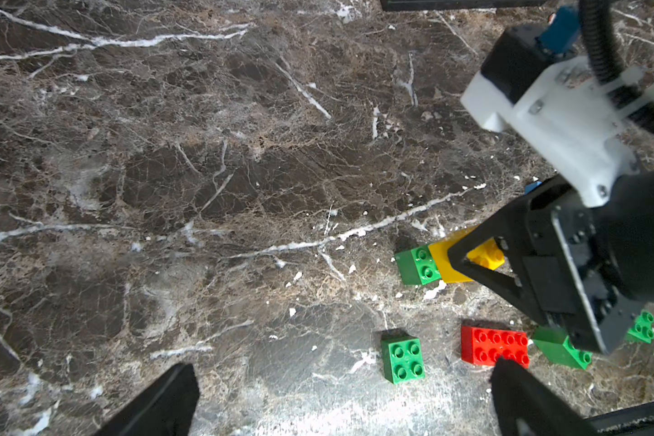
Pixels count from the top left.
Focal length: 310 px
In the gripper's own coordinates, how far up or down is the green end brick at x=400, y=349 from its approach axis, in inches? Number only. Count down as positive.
6
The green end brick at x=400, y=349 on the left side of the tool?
No
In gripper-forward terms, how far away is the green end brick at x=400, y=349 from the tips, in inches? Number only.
5
